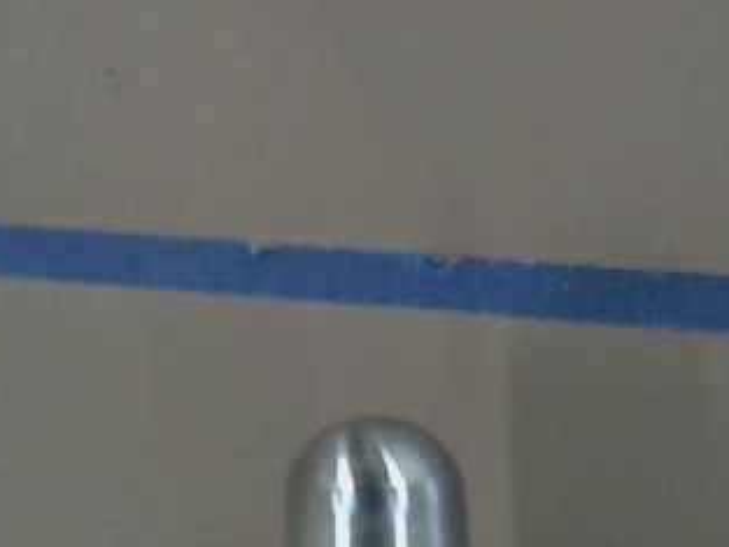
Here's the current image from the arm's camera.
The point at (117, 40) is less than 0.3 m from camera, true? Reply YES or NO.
YES
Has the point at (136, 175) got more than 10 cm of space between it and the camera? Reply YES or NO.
YES
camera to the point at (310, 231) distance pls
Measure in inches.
Around 7.5 in
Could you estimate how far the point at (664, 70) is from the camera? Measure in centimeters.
Around 18.9 cm
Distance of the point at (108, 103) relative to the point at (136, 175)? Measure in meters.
Around 0.014 m
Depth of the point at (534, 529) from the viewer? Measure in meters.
Around 0.181 m
